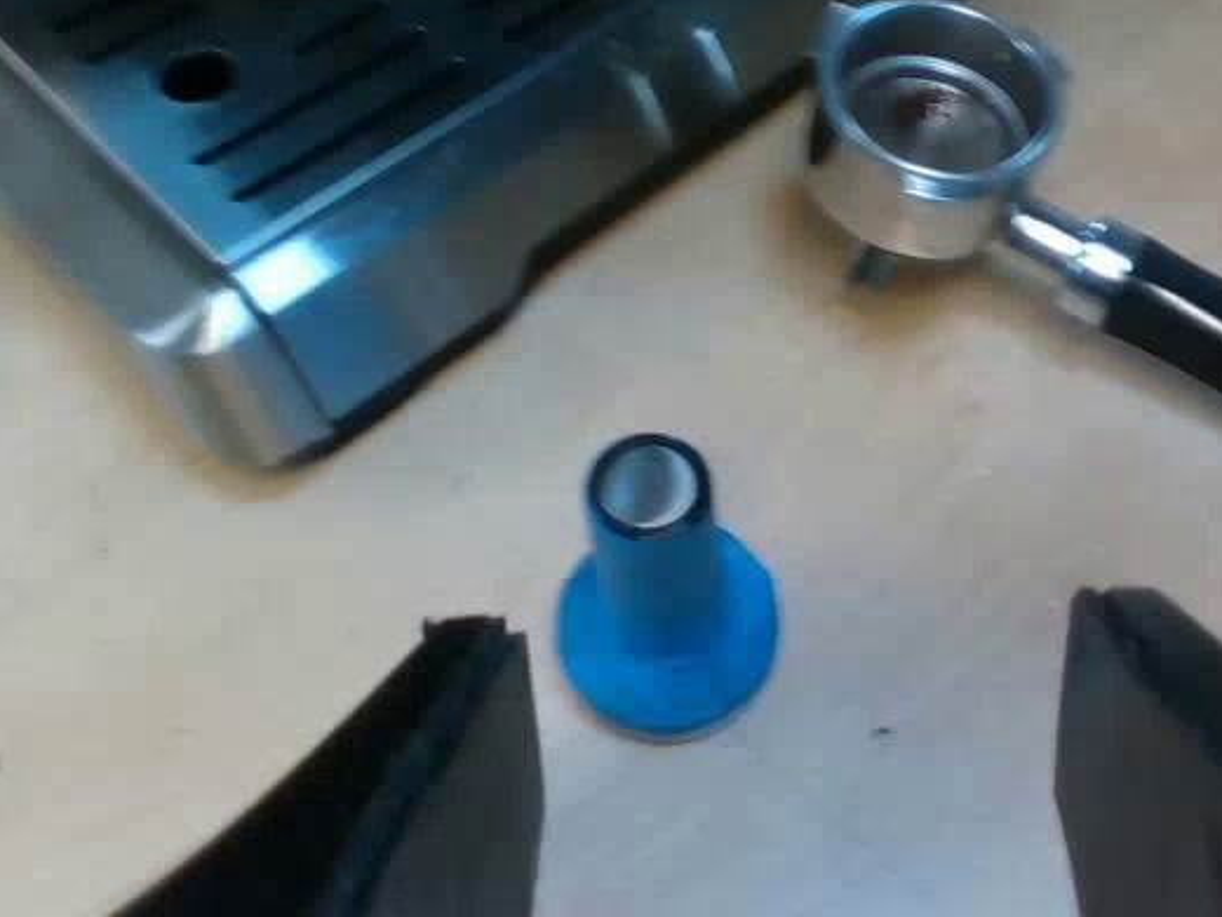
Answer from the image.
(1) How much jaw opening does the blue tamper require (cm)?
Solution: approximately 4.8 cm
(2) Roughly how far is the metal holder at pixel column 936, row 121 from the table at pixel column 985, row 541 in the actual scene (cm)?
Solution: approximately 10.7 cm
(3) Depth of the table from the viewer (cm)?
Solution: approximately 34.5 cm
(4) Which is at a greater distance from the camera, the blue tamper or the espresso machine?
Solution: the espresso machine
